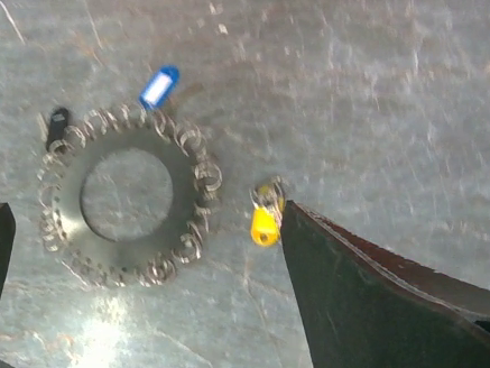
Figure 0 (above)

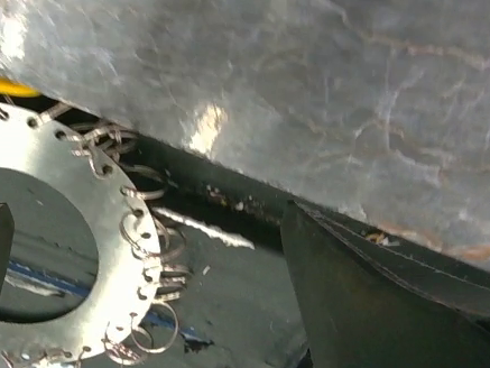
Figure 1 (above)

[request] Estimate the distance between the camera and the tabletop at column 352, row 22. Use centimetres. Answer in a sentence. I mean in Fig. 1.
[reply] Looking through the camera, the tabletop at column 352, row 22 is about 16.0 cm away.
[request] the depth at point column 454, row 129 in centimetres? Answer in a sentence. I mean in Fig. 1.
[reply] The distance between the lens and point column 454, row 129 is 18.3 cm.
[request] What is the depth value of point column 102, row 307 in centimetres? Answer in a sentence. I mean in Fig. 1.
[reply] The z-distance from the camera to point column 102, row 307 is 21.9 cm.
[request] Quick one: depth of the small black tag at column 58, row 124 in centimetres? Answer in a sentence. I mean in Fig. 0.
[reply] The small black tag at column 58, row 124 has a depth from the camera of 43.9 cm.
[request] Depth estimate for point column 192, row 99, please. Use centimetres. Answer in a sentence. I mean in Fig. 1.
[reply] The distance from the camera to point column 192, row 99 is 17.2 cm.
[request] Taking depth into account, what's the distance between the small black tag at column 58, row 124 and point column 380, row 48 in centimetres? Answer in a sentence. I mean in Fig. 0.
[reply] The distance separating the small black tag at column 58, row 124 and point column 380, row 48 is roughly 29.9 cm.
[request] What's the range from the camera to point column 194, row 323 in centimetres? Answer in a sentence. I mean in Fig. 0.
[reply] Relative to the camera, point column 194, row 323 sits at a depth of 39.3 cm.
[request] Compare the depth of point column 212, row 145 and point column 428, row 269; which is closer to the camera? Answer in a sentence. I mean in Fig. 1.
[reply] From the camera's viewpoint, the closer of point column 212, row 145 and point column 428, row 269 is point column 428, row 269.
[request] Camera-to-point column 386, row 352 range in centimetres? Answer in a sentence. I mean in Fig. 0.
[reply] Point column 386, row 352 has a depth from the camera of 9.2 cm.
